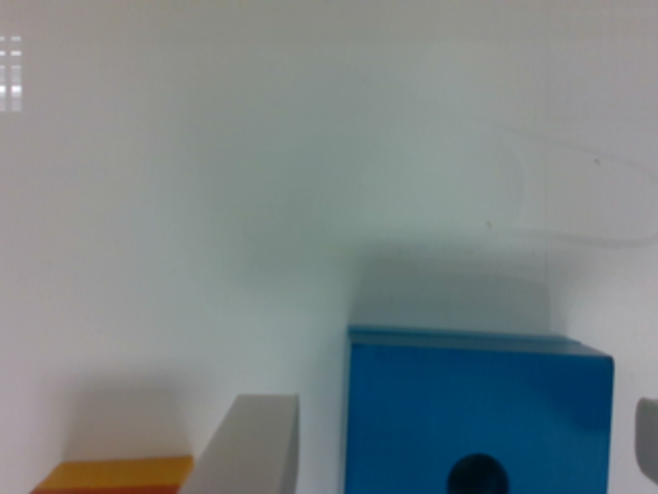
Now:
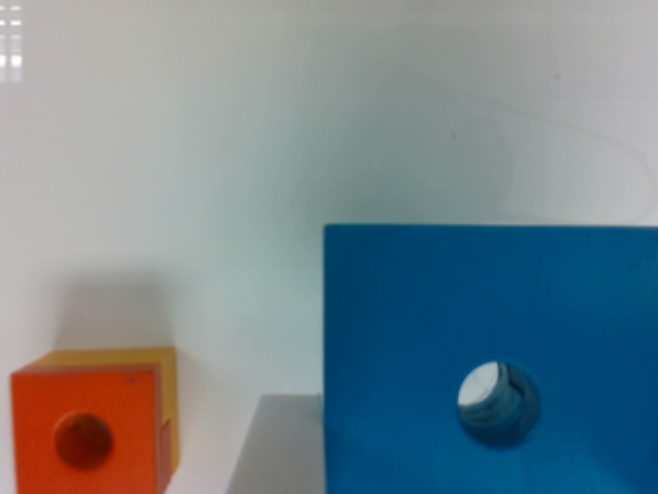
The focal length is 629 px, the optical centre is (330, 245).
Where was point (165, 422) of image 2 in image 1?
out of view
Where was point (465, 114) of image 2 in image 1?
[498, 203]
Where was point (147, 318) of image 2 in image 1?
[161, 424]
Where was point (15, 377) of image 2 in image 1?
out of view
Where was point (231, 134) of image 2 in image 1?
[250, 228]
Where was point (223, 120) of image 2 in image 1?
[242, 214]
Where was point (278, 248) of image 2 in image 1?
[301, 346]
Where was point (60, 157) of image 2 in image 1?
[69, 256]
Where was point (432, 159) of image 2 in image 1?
[464, 250]
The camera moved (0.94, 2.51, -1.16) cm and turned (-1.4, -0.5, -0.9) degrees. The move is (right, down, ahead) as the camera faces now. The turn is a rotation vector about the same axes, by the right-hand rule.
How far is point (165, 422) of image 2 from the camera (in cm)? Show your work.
Same point in image 1: out of view, so can't triangulate
Depth ~ 19.2 cm
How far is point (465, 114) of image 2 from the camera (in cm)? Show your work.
Same point in image 1: (498, 203)
Lens distortion: small
Corrected for the turn = (498, 203) rotated by (1.4, 0.5, 0.9) degrees = (505, 190)
Shift in y = 190 - 114 = 76 px
Pixels from centre = 190 - 245 = -55 px
Depth = (focal length * move down - pixels from centre * move ahead) / shift = (629 * 2.51 - (-55) * (-1.16)) / 76 = (1578.79 - 63.8) / 76 = 1514.99 / 76 = 19.9 cm
